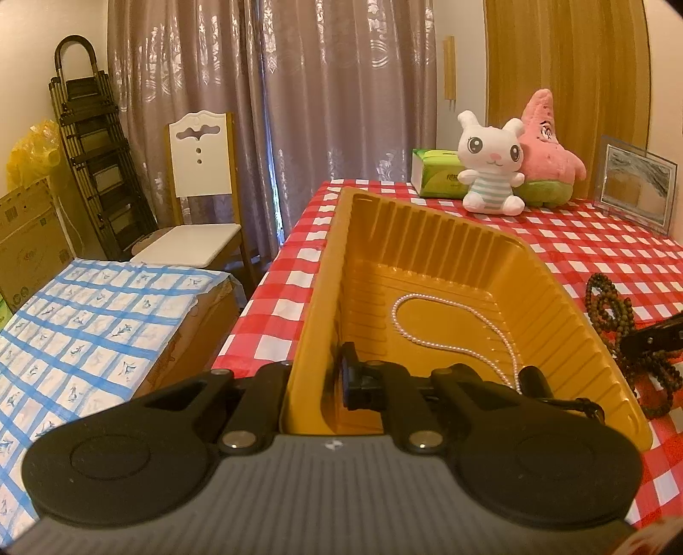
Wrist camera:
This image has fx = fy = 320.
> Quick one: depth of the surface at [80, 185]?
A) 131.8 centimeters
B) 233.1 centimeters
A)
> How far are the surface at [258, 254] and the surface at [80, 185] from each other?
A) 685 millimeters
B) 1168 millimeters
B)
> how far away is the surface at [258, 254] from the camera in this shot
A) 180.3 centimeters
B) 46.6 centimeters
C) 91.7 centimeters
A)
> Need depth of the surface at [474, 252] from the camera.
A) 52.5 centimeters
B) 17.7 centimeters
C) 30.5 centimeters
C)
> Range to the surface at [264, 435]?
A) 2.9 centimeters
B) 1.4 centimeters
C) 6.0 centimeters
C)
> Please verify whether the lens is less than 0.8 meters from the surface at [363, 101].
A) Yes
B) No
B)
